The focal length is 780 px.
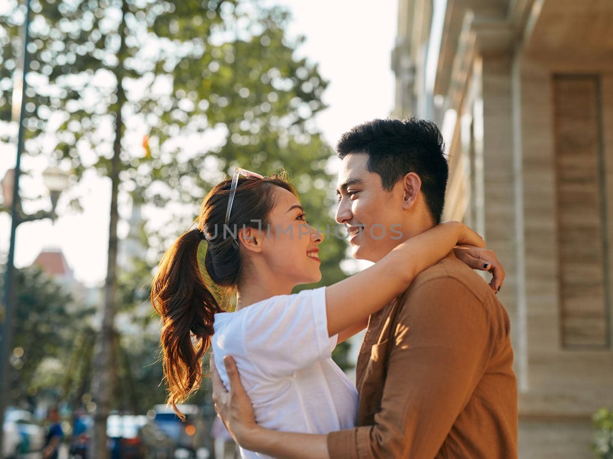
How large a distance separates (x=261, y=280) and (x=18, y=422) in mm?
25768

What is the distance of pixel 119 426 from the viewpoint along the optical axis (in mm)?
18021

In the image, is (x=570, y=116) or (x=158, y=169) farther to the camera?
(x=158, y=169)

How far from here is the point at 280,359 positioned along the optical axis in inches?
91.8

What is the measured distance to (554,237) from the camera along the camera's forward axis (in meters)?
8.08

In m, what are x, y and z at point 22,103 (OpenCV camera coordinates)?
(-4.18, -1.86, 11.44)

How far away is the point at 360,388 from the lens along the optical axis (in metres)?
2.45

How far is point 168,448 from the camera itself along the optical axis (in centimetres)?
2215

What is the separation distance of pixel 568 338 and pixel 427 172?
5823mm

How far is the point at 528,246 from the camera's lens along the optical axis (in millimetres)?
8124

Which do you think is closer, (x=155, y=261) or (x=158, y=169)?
(x=158, y=169)

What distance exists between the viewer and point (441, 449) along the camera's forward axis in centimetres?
223

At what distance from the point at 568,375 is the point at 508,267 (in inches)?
49.5

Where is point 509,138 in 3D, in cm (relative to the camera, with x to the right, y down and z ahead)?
(225, -101, 863)

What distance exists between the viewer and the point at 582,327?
26.2 ft

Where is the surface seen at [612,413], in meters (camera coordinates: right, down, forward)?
(2.72, 1.64, 6.93)

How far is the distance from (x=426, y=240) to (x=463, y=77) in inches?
324

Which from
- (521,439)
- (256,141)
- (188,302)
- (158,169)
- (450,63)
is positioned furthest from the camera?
(256,141)

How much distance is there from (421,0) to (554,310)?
506 inches

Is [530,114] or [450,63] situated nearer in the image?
[530,114]

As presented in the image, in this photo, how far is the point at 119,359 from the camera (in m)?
17.7

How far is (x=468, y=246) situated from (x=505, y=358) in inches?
20.6

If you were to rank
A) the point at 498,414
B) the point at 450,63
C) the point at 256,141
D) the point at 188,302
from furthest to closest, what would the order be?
the point at 256,141
the point at 450,63
the point at 188,302
the point at 498,414
